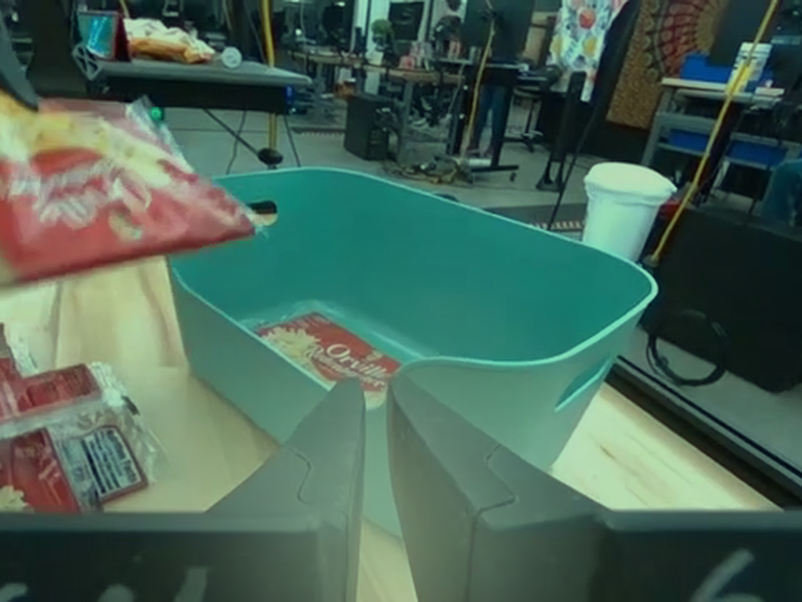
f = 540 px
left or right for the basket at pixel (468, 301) right
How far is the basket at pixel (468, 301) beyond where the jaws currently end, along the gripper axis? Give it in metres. 0.265 meters
